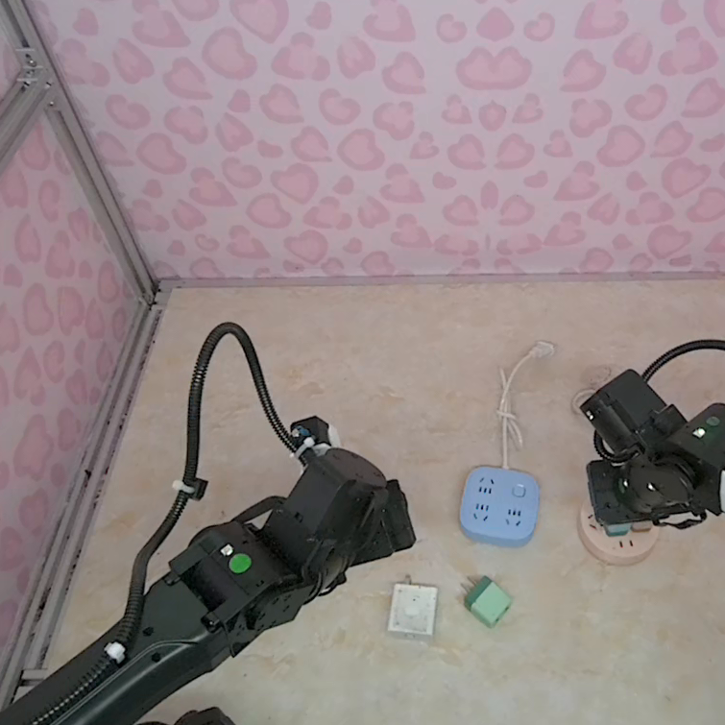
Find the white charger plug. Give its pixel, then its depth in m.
(411, 605), 0.853 m
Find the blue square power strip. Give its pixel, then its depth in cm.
(502, 505), 93.5 cm
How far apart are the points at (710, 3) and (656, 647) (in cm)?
80.1
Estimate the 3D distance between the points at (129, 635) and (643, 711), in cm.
58.2
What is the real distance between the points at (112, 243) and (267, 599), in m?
0.853
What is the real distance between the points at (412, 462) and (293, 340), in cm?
30.4
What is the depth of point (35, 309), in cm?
97.0
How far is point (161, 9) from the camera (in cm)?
91.5
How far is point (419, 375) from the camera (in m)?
1.108
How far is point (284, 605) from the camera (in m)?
0.535
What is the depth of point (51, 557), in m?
0.974
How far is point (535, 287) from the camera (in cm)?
122.9
